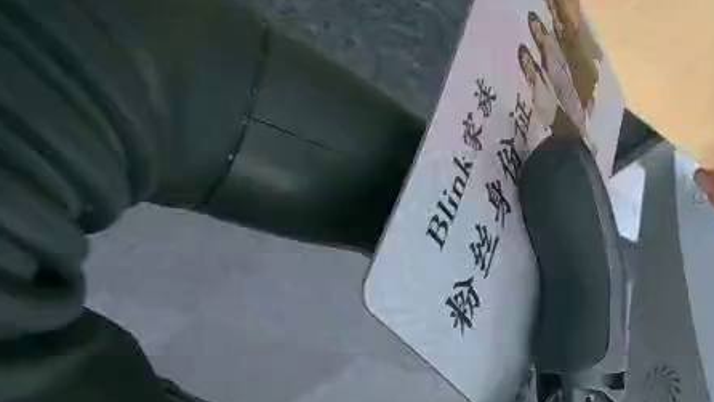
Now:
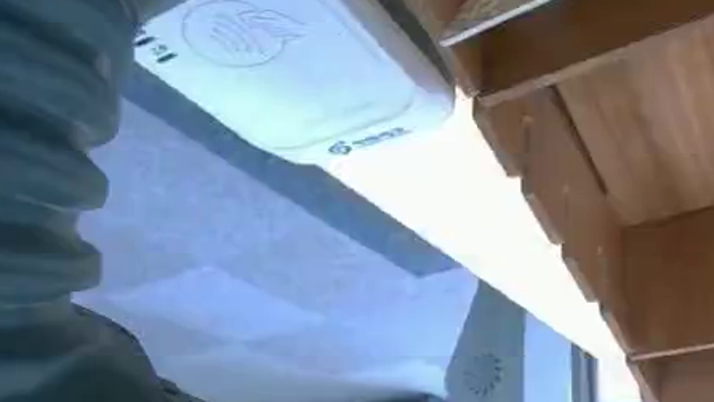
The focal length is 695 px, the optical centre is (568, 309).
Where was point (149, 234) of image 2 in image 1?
[305, 334]
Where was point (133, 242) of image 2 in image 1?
[293, 346]
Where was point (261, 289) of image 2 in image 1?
[415, 365]
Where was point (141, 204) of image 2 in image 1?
[292, 305]
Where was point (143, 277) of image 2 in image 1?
[307, 379]
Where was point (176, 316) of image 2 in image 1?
out of view
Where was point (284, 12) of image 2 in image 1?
out of view
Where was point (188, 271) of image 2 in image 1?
[345, 363]
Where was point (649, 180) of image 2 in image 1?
out of view
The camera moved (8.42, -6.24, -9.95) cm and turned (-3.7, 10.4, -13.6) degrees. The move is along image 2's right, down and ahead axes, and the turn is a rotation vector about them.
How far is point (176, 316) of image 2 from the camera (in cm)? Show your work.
Match in image 1: out of view, so can't triangulate
Depth by eye ~ 250.5 cm
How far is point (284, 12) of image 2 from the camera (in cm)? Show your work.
Match in image 1: out of view, so can't triangulate
Depth by eye ~ 21.2 cm
